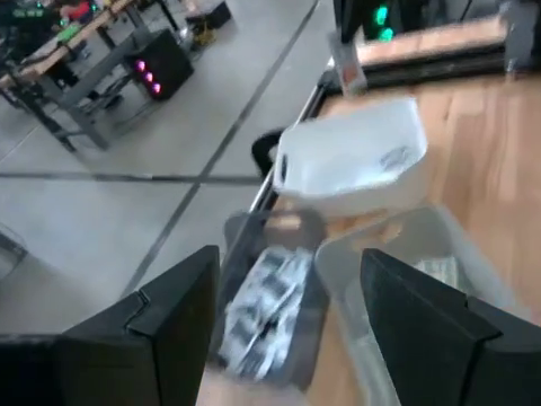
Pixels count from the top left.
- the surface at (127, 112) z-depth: 380.2 centimeters.
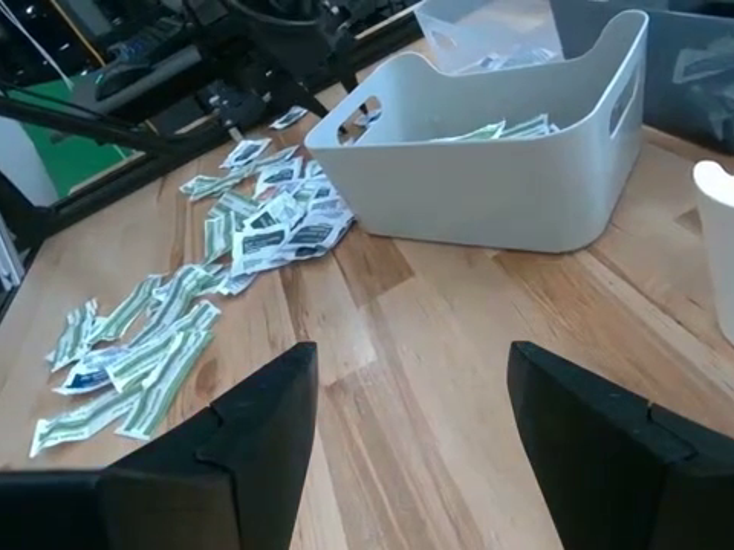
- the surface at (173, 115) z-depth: 101.4 centimeters.
